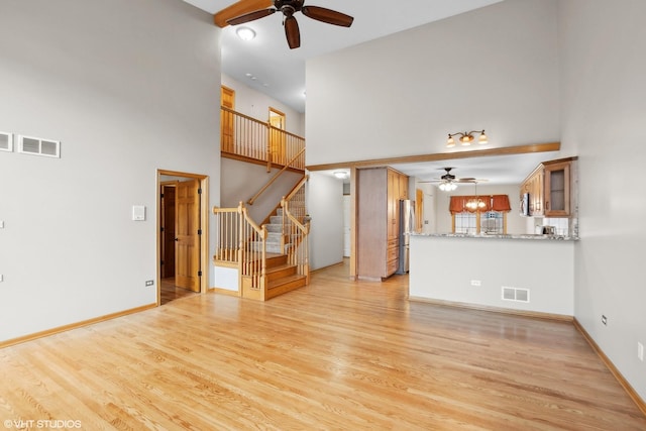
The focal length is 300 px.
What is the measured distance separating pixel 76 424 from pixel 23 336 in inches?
85.1

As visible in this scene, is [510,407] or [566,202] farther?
[566,202]

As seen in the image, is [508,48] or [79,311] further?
[508,48]

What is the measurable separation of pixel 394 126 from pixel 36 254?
19.2ft

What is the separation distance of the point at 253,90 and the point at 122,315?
713cm

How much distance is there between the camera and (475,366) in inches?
110

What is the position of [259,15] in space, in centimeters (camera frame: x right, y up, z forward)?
(-75, 237, 361)

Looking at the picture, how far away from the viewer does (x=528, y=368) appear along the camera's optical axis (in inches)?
109

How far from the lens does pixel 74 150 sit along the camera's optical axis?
12.4ft

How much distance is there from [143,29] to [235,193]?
11.0 ft

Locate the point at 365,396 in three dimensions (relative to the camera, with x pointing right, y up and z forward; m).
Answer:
(0.33, -1.39, 2.34)

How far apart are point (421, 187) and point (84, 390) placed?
8.82 meters

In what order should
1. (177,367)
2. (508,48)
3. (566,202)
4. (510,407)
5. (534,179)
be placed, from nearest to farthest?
(510,407), (177,367), (566,202), (508,48), (534,179)

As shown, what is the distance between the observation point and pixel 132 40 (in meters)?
4.39

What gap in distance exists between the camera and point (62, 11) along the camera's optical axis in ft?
12.1

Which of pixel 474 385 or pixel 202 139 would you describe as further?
pixel 202 139

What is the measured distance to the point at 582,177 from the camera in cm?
368

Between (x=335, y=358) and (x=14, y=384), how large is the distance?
273cm

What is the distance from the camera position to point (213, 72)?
18.4ft

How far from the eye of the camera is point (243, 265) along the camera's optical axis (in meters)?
5.30

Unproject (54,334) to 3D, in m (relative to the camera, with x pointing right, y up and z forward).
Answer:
(-3.17, -1.40, 3.58)

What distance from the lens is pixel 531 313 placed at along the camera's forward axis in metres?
4.25

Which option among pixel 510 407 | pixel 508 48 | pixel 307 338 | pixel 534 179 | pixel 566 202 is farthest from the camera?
pixel 534 179
